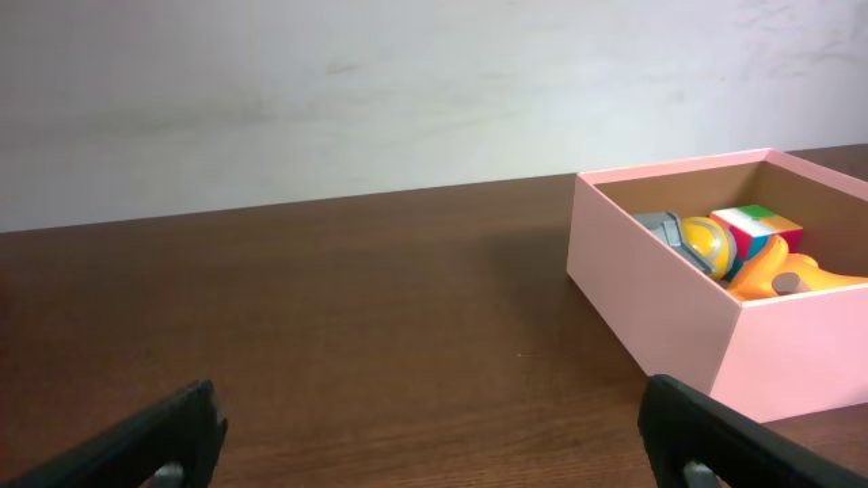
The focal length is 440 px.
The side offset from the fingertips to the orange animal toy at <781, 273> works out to 228 millimetres right.
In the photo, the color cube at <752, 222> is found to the right of the gripper.
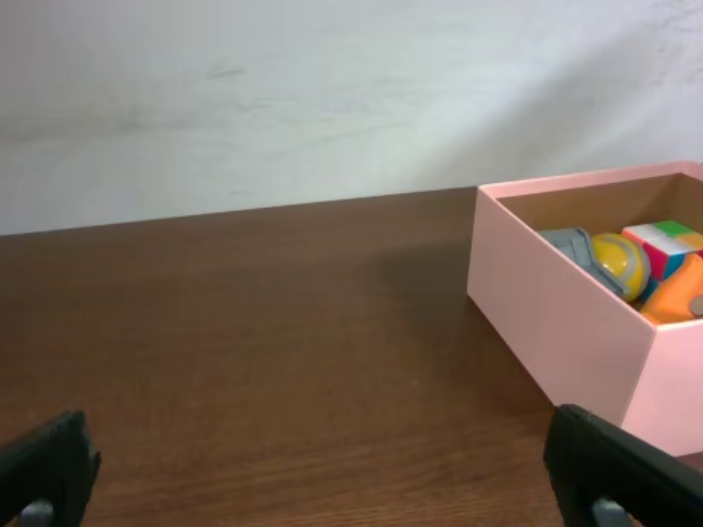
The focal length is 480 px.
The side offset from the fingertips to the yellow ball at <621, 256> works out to 227 millimetres right.
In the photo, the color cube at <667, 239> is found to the right of the gripper.
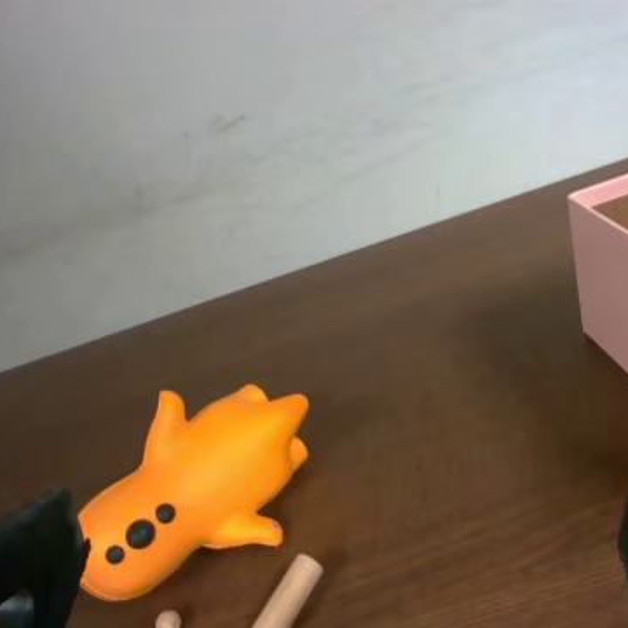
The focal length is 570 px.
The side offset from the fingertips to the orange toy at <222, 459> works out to 74 millimetres left.
